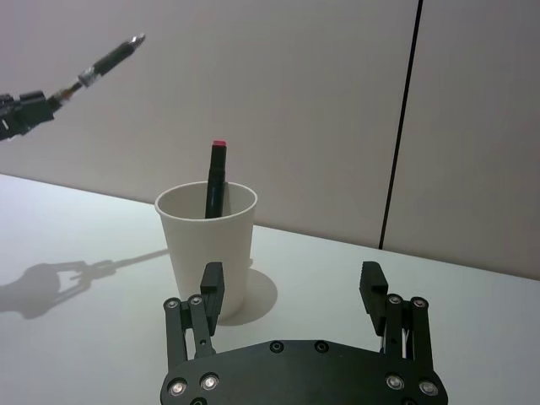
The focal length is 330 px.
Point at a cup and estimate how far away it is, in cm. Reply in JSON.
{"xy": [199, 240], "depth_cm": 25.7}
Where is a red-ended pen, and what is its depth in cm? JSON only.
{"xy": [216, 173], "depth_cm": 31.3}
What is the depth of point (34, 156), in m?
0.62
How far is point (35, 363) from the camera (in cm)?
26.2
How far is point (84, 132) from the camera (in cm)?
55.3
